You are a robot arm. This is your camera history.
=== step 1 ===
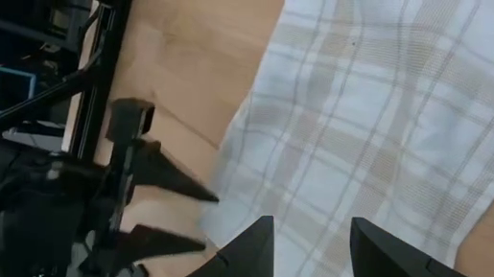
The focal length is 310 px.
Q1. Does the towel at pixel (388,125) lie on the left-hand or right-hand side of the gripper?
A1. Right

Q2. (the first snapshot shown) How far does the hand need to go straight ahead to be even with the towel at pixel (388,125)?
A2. 12.4 centimetres

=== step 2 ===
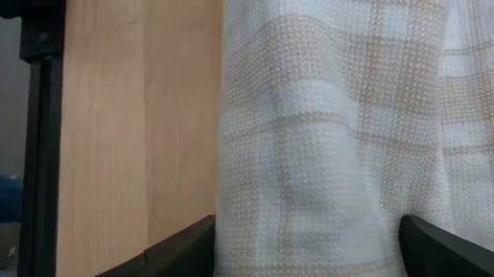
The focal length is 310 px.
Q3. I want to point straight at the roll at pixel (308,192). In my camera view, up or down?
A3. Up

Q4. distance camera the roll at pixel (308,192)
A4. 8.7 centimetres

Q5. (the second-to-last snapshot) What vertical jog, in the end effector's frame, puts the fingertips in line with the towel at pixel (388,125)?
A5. Up: 1.0 centimetres

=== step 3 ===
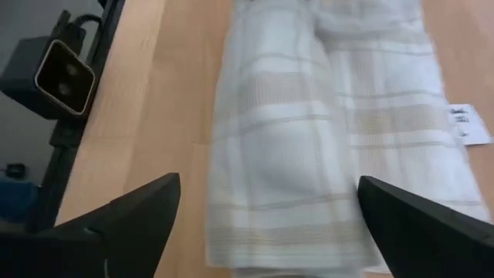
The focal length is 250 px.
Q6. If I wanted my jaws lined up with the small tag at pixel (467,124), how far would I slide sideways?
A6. Right: 15.4 centimetres

